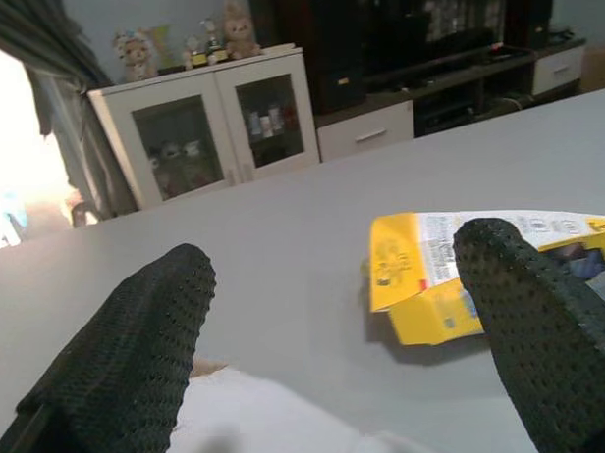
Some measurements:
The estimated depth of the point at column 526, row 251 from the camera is 8 cm.
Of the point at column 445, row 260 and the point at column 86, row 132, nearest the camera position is the point at column 445, row 260.
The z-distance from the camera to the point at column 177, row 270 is 8 cm.
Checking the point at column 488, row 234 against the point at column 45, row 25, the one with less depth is the point at column 488, row 234.
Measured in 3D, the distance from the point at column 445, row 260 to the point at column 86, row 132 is 128 cm.
